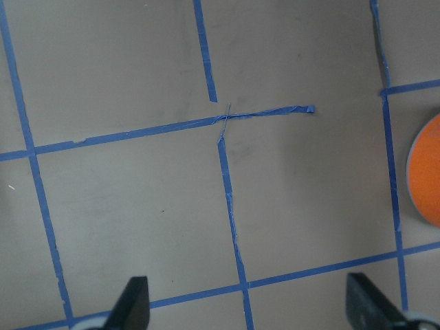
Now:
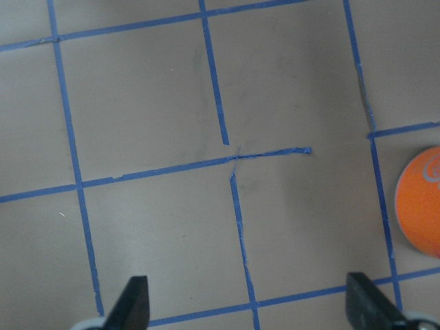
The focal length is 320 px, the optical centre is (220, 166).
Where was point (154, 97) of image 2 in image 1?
[122, 39]
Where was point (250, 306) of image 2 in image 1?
[240, 288]
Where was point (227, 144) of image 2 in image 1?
[215, 100]
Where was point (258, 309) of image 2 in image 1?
[249, 290]
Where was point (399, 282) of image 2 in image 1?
[405, 257]
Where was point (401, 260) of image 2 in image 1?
[408, 233]
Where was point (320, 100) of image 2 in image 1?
[327, 47]
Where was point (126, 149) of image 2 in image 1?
[88, 106]
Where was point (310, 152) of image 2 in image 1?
[313, 111]
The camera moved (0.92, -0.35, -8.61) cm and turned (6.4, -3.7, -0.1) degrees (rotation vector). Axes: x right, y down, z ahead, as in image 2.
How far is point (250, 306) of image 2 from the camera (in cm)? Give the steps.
In image 1: (240, 288)
Lens distortion: small
Without the rotation = (240, 288) rotated by (-6.4, 3.7, 0.1) degrees = (262, 332)
Parallax in y = 332 - 306 = 26 px
Pixels from centre = 332 - 166 = 166 px
Depth = (focal length × move down - pixels from centre × move ahead) / parallax = (320 × (-0.35) - 166 × (-8.61)) / 26 = (-112 - (-1429.26)) / 26 = 1317.26 / 26 = 50.7 cm
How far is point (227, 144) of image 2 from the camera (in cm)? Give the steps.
In image 1: (215, 100)
Lens distortion: small
Without the rotation = (215, 100) rotated by (-6.4, 3.7, 0.1) degrees = (236, 137)
Parallax in x = 236 - 227 = 9 px, too small to triangulate
Estimated depth ≈ 51.7 cm
